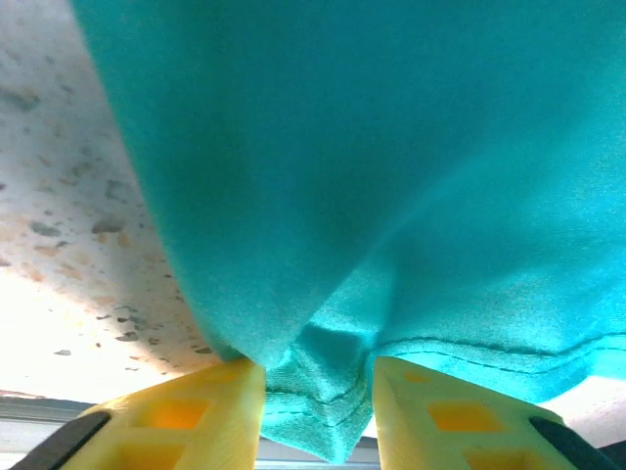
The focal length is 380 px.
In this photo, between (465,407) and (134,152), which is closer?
(134,152)

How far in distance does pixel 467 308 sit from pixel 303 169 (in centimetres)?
5.2

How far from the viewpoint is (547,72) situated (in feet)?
0.151

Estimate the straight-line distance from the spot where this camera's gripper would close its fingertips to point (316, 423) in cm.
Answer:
1.6

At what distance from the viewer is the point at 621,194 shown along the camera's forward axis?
0.199 ft

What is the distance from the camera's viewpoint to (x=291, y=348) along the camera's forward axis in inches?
3.20

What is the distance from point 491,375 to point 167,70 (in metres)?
0.102

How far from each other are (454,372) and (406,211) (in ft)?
0.195

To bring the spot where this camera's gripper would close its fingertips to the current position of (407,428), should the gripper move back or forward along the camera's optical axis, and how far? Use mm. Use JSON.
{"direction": "back", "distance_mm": 33}

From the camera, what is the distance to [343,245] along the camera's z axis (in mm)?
61

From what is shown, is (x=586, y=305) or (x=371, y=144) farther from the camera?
(x=586, y=305)

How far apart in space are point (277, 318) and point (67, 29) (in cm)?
5.4

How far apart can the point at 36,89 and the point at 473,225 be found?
0.204 feet

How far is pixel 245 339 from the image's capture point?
7.6 centimetres

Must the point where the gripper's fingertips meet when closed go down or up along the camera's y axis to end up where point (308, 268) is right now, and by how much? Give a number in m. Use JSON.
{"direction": "up", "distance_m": 0.028}

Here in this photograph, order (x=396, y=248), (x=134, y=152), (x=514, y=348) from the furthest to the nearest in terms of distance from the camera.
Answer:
(x=514, y=348)
(x=396, y=248)
(x=134, y=152)

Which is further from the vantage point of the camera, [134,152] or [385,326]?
[385,326]

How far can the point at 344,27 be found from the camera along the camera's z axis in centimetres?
3.9

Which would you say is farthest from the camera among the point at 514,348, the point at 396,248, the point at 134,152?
the point at 514,348

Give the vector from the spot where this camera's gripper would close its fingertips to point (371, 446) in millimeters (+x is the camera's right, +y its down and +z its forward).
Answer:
(28, 72, 95)

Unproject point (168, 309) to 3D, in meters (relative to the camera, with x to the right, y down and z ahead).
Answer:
(-0.026, 0.014, 0.069)

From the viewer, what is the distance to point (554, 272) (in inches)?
2.95

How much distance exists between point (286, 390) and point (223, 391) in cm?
2.5

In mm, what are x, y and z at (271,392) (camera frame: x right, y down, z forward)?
(-10, 38, 91)

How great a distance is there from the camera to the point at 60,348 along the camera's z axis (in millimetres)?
72

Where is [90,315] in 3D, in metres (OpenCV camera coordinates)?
(-0.039, 0.014, 0.066)

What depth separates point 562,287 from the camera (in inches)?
3.09
